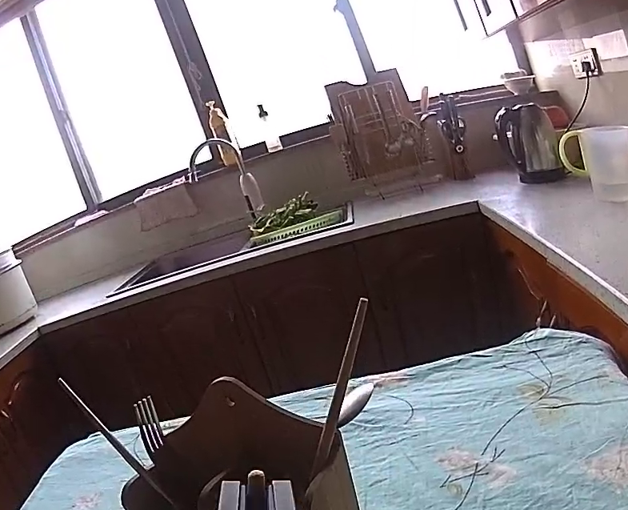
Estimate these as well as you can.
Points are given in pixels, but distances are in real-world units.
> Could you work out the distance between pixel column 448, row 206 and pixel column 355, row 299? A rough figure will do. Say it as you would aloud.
one foot
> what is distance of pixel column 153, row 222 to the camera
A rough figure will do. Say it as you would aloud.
six feet
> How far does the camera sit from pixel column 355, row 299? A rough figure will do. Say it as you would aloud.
four feet
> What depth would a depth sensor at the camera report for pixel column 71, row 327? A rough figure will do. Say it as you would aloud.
four feet
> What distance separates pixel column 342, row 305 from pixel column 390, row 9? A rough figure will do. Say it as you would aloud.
four feet
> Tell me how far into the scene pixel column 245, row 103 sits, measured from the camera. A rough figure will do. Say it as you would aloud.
six feet
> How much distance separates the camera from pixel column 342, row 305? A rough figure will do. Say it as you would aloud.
four feet
